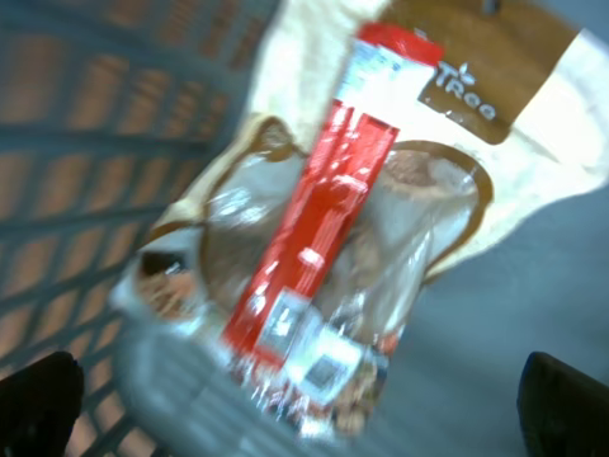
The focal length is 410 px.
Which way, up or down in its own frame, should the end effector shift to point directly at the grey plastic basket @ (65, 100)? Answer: up
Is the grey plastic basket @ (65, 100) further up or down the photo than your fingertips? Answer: up
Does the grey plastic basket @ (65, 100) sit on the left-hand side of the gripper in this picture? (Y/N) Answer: Y
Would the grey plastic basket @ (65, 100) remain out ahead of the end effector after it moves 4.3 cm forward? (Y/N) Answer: Y
